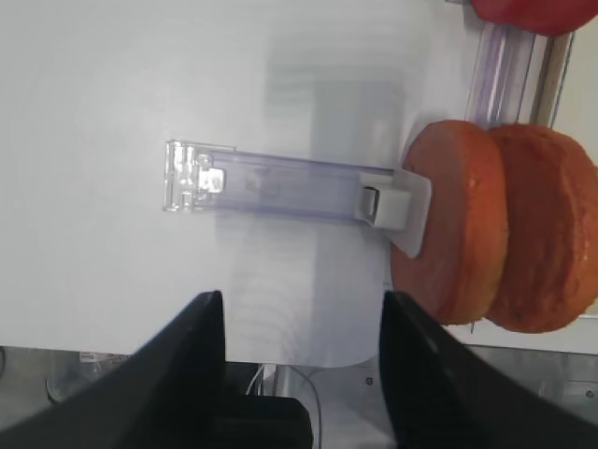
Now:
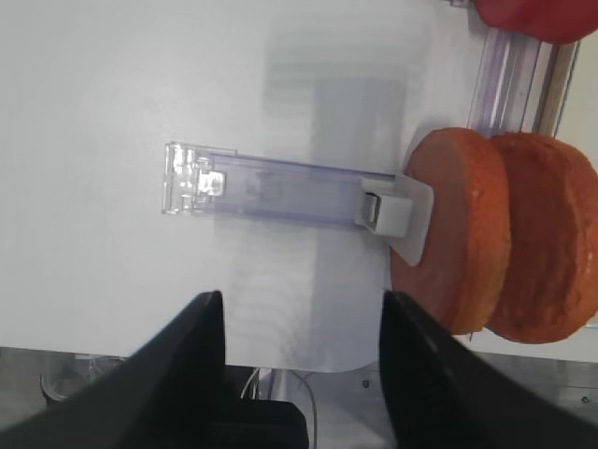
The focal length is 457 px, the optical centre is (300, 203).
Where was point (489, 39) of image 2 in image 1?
[484, 34]
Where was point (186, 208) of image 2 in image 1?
[187, 205]
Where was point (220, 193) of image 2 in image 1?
[220, 189]
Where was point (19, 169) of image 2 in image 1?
[21, 170]
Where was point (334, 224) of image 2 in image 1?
[334, 220]
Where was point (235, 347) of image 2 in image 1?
[235, 346]
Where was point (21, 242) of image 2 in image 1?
[24, 242]
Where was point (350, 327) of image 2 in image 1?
[352, 322]
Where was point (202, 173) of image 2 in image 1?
[202, 170]
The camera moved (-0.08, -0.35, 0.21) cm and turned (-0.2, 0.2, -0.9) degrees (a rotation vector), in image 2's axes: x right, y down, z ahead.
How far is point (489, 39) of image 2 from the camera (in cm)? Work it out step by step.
Same point in image 1: (484, 34)
Lens distortion: small
Without the rotation = (484, 34) rotated by (0.2, -0.2, 0.9) degrees = (485, 35)
Parallax in x = 485 - 489 = -4 px, too small to triangulate
Depth by eye ≈ 25.1 cm
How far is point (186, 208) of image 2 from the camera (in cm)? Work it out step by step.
Same point in image 1: (187, 205)
Lens distortion: small
Without the rotation = (187, 205) rotated by (0.2, -0.2, 0.9) degrees = (185, 202)
Parallax in y = 202 - 208 = -6 px, too small to triangulate
Depth by eye ≈ 25.6 cm
